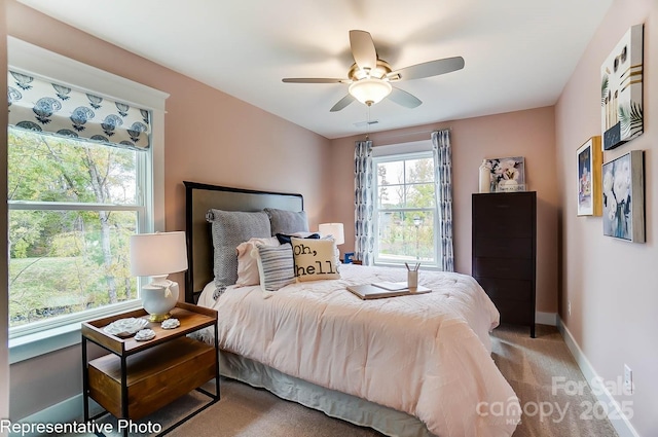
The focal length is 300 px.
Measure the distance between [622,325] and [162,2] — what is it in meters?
3.36

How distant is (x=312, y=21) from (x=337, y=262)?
2024mm

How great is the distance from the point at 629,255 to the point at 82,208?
11.4 feet

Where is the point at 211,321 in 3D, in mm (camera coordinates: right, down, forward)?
(-828, 723, 2123)

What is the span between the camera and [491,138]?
388 cm

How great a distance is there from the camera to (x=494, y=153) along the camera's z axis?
387 centimetres

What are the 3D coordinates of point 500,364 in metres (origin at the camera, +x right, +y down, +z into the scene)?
(1.51, 1.29, 2.66)

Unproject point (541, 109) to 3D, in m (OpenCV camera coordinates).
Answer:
(2.54, -1.30, 3.61)

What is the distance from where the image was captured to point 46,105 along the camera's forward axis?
1906mm

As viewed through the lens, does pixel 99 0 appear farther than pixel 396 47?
No

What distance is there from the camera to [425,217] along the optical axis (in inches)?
172

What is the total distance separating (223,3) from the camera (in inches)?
72.7

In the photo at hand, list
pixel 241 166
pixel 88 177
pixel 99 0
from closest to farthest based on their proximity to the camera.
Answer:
pixel 99 0
pixel 88 177
pixel 241 166

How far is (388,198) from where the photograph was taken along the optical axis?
4.67 m

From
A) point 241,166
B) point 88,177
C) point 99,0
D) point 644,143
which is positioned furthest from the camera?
point 241,166

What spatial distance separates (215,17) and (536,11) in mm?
2070

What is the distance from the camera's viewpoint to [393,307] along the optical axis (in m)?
1.88

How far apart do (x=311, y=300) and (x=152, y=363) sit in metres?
1.08

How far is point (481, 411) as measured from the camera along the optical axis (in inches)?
59.2

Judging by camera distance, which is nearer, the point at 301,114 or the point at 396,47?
the point at 396,47

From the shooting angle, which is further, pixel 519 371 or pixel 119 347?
pixel 519 371

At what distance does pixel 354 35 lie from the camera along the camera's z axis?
1786 millimetres

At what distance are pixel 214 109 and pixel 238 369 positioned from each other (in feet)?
7.95
